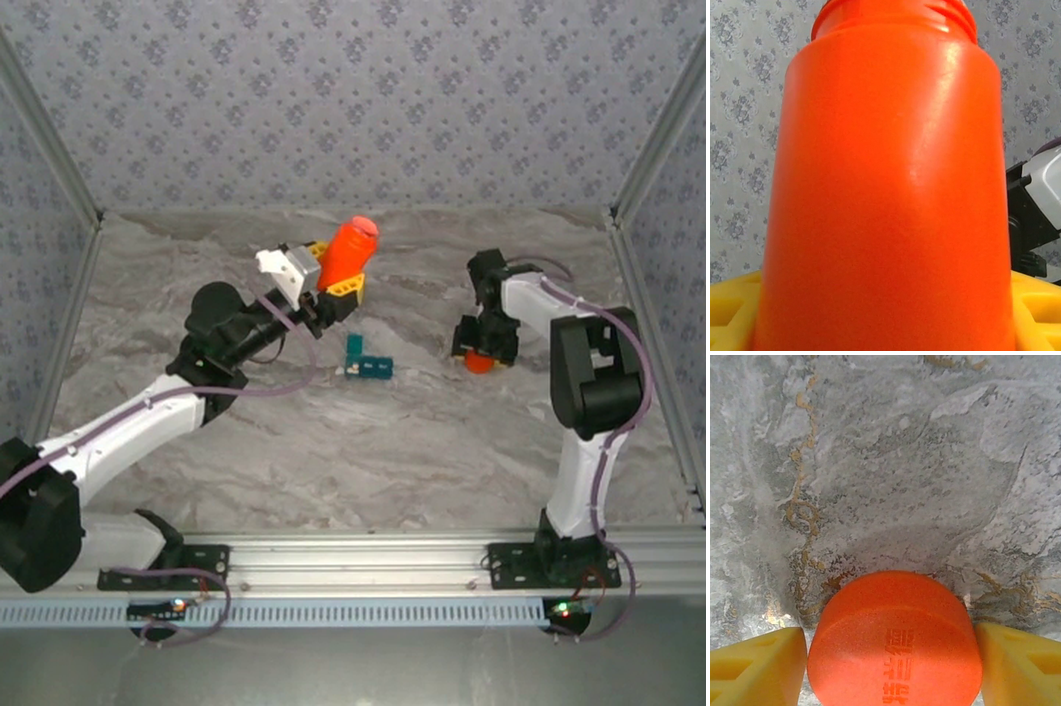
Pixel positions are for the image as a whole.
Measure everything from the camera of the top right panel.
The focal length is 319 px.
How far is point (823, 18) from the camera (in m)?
0.07
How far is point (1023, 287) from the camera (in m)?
0.07
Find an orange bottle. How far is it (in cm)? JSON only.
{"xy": [887, 178], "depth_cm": 5.1}
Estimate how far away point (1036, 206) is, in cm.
26.9
